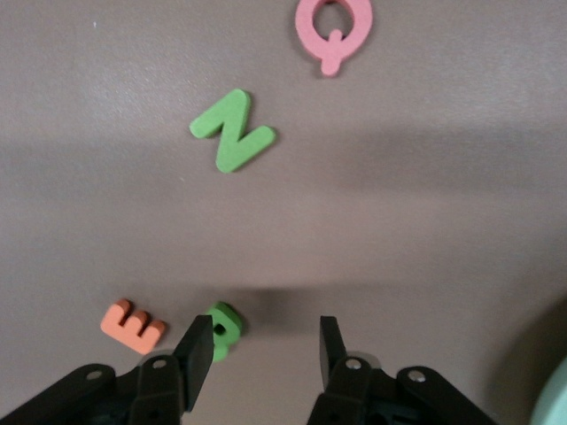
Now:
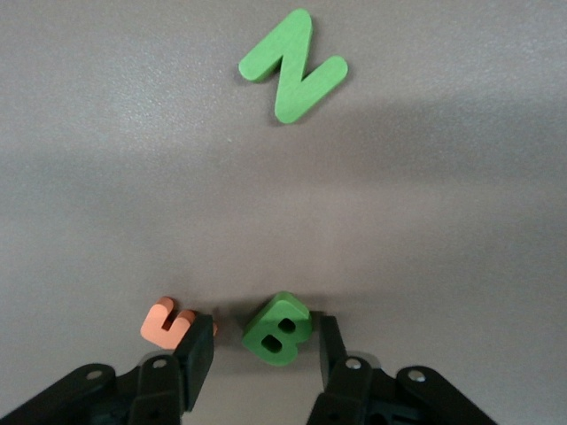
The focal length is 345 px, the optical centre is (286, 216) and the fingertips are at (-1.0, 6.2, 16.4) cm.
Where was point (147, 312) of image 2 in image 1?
[106, 311]
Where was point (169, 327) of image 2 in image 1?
[125, 324]
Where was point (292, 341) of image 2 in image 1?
[223, 342]
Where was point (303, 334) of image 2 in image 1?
[233, 337]
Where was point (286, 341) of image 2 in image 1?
[218, 342]
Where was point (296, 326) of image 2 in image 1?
[226, 330]
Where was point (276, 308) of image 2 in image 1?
[212, 314]
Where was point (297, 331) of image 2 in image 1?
[227, 334]
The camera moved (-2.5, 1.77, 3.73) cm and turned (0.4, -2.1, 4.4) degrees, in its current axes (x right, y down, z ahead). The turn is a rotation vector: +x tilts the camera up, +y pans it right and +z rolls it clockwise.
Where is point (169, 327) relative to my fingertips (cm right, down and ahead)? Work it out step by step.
Same point in image 1: (125, 324)
Lens distortion: small
With the camera's turn undone = (125, 324) rotated by (-0.4, 2.1, -4.4) degrees = (148, 336)
Disparity in x = 148 − 169 = -21 px
Pixels from centre = 148 − 286 = -138 px
Depth = (focal length × move right − pixels from centre × move ahead) ÷ disparity = (345 × (-2.5) − (-138) × 3.73) ÷ (-21) = (-862.5 − (-514.74)) ÷ (-21) = -347.76 ÷ (-21) = 16.6 cm
Right of the camera = (x − centre x) × depth ÷ focal length = (169 − 286) × 16.6 ÷ 345 = -5.6 cm
Down from the camera = (y − centre y) × depth ÷ focal length = (327 − 216) × 16.6 ÷ 345 = 5.3 cm
Offset = (right, down, depth) − fingertips = (-5.6, 5.3, 16.6) − (-1.0, 6.2, 16.4) = (-4.6, -0.9, 0.2) cm
Between the fingers? maybe
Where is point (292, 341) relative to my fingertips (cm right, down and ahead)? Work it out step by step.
Same point in image 1: (223, 342)
Lens distortion: small
With the camera's turn undone = (223, 342) rotated by (-0.4, 2.1, -4.4) degrees = (246, 348)
Disparity in x = 246 − 292 = -46 px
Pixels from centre = 246 − 286 = -40 px
Depth = (focal length × move right − pixels from centre × move ahead) ÷ disparity = (345 × (-2.5) − (-40) × 3.73) ÷ (-46) = (-862.5 − (-149.2)) ÷ (-46) = -713.3 ÷ (-46) = 15.5 cm
Right of the camera = (x − centre x) × depth ÷ focal length = (292 − 286) × 15.5 ÷ 345 = 0.3 cm
Down from the camera = (y − centre y) × depth ÷ focal length = (341 − 216) × 15.5 ÷ 345 = 5.6 cm
Offset = (right, down, depth) − fingertips = (0.3, 5.6, 15.5) − (-1.0, 6.2, 16.4) = (1.3, -0.6, -0.9) cm
Between the fingers? yes
